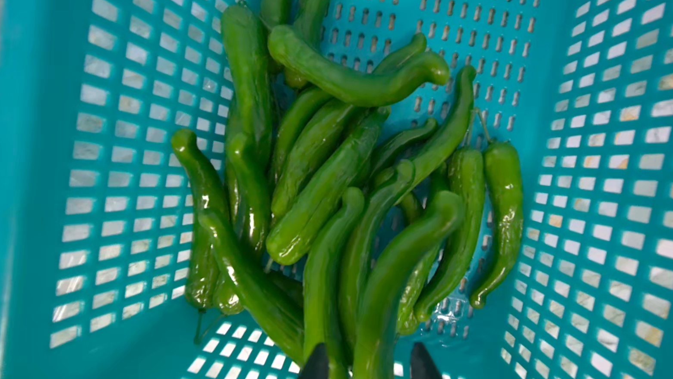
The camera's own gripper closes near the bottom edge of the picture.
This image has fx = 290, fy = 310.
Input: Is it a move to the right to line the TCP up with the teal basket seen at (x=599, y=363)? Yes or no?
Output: yes
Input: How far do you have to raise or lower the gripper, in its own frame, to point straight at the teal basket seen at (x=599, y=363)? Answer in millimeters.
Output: down: 31
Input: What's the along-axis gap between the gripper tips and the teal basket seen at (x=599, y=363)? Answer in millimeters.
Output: 22
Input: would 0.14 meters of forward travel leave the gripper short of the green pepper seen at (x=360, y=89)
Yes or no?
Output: no
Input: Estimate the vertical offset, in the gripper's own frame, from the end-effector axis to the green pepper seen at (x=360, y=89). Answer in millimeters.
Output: up: 68
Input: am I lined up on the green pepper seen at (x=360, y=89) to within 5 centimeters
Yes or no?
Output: no
